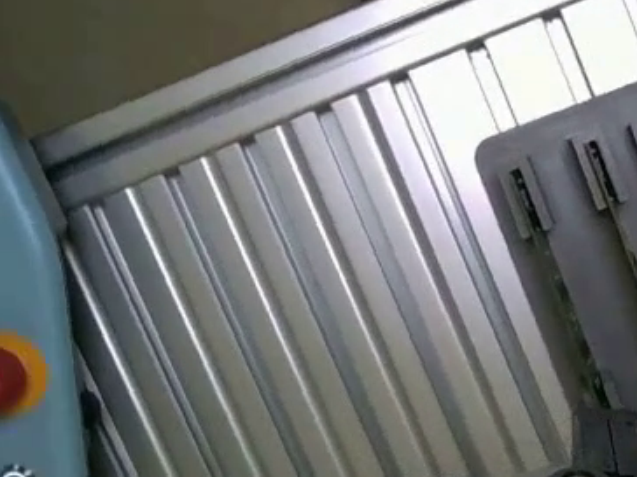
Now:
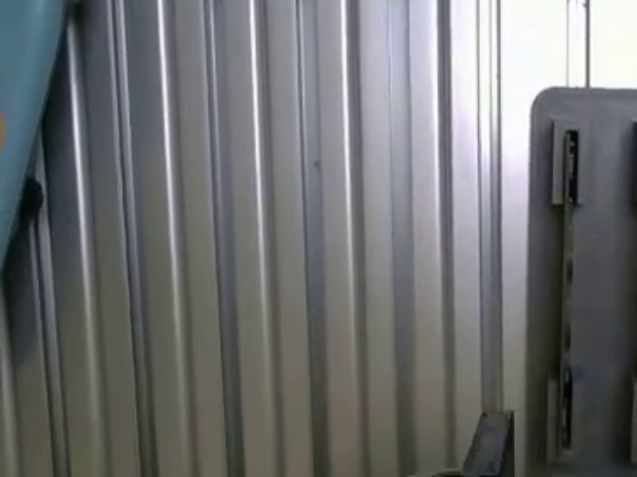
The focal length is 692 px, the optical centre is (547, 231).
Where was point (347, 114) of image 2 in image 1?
[323, 231]
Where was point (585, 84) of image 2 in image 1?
[514, 124]
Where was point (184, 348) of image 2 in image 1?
out of view
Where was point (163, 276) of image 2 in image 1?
[224, 429]
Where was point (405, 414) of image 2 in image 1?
[474, 468]
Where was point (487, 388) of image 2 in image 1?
[536, 418]
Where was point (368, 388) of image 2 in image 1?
[434, 458]
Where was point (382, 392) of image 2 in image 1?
[447, 456]
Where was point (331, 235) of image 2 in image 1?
[350, 338]
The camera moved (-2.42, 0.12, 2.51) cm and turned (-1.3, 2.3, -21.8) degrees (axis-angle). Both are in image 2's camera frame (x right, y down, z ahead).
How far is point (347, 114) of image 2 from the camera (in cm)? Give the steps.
Match in image 1: (323, 231)
Lens distortion: small
Without the rotation = (323, 231) rotated by (1.3, -2.3, 21.8) degrees = (311, 126)
Parallax in x = 311 - 347 = -36 px
Pixels from centre = 311 - 547 = -236 px
Depth = (focal length * move right - pixels from centre * move ahead) / parallax = (692 * (-2.42) - (-236) * 2.51) / (-36) = (-1674.64 - (-592.36)) / (-36) = -1082.28 / (-36) = 30.1 cm
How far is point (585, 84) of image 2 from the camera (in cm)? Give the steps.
Match in image 1: (514, 124)
Lens distortion: small
Without the rotation = (514, 124) rotated by (1.3, -2.3, 21.8) degrees = (532, 98)
Parallax in x = 532 - 585 = -53 px
Pixels from centre = 532 - 547 = -15 px
Depth = (focal length * move right - pixels from centre * move ahead) / parallax = (692 * (-2.42) - (-15) * 2.51) / (-53) = (-1674.64 - (-37.65)) / (-53) = -1636.99 / (-53) = 30.9 cm
